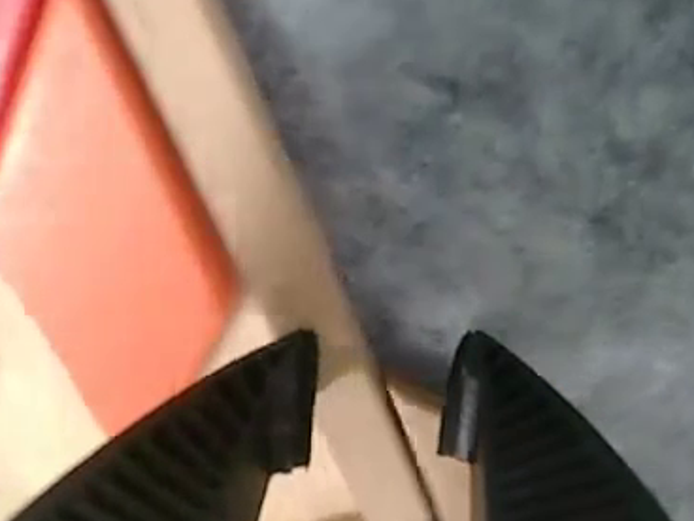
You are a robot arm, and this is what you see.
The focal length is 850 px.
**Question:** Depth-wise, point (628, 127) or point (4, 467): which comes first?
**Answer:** Point (628, 127), by the look of it.

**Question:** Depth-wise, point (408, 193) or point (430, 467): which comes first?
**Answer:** Point (408, 193), by the look of it.

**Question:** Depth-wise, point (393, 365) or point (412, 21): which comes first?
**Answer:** Point (412, 21), by the look of it.

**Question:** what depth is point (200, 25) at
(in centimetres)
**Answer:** It's 9.2 centimetres away.

